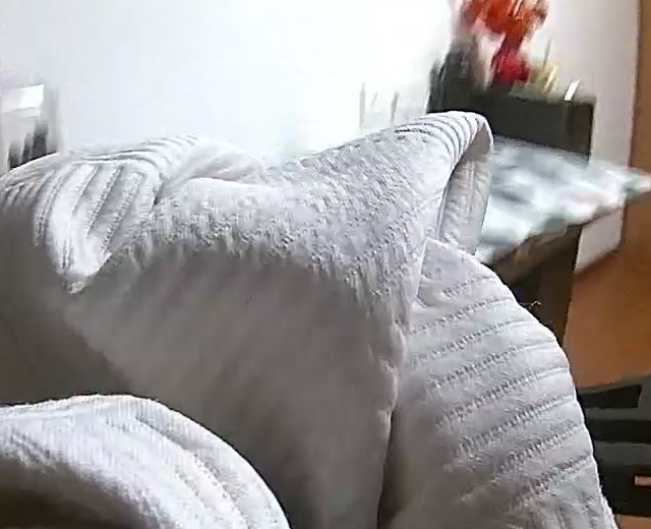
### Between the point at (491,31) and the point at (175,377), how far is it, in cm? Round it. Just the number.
207

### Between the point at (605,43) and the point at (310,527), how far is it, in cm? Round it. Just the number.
301

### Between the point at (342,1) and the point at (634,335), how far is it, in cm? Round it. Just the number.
161

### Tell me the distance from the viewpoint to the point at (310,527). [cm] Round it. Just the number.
10

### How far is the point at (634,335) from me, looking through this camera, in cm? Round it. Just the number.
252

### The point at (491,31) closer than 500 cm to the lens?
Yes

